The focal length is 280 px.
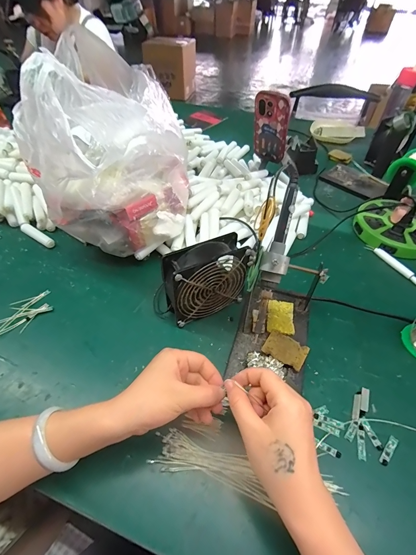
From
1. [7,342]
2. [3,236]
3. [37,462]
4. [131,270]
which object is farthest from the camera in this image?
[3,236]

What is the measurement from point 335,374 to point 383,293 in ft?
0.618

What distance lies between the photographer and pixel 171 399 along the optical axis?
0.871 feet

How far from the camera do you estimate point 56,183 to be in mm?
345

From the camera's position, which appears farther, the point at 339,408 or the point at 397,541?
the point at 339,408

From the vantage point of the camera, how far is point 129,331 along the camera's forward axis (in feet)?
1.380

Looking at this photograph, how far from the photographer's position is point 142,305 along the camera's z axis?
45.3 centimetres

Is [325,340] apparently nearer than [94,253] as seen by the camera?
Yes

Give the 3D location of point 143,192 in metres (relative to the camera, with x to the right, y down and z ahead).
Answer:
(-0.105, -0.140, 0.453)

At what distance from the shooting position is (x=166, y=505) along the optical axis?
28.1 centimetres

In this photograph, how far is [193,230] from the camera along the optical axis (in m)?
0.532

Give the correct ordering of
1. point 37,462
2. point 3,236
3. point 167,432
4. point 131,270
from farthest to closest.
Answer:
point 3,236, point 131,270, point 167,432, point 37,462

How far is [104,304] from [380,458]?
16.68 inches

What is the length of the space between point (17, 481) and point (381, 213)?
2.319 ft

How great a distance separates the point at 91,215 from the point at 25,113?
158 millimetres

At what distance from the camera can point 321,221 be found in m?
0.612

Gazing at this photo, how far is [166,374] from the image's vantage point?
10.97 inches

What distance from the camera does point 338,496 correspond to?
28.8 centimetres

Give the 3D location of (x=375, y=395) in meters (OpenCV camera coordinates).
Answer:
(0.219, 0.154, 0.360)

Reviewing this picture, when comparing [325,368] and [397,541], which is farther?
[325,368]

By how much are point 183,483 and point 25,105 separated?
1.376 ft

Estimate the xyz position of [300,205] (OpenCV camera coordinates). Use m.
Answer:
(0.196, -0.153, 0.589)

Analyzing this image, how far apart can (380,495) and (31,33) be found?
5.670 feet
